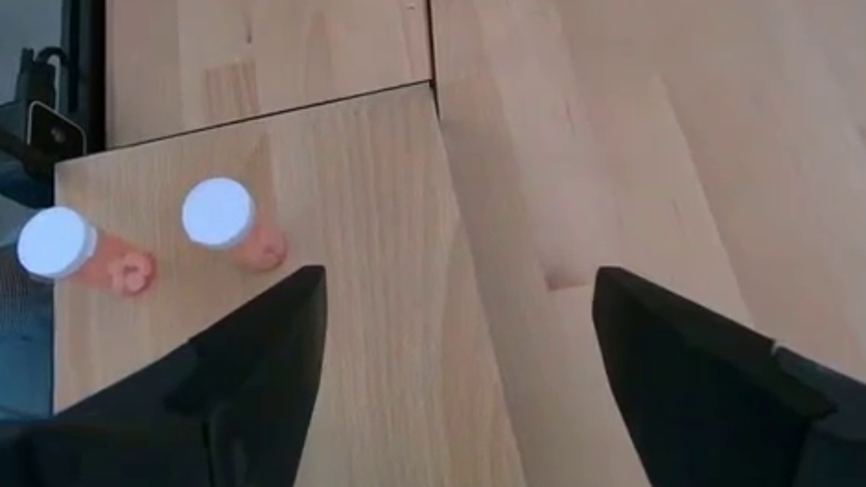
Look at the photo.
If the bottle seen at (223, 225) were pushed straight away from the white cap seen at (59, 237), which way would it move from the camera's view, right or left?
right
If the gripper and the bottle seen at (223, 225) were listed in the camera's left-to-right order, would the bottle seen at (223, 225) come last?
no
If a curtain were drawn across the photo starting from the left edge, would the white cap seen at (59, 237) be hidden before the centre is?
yes
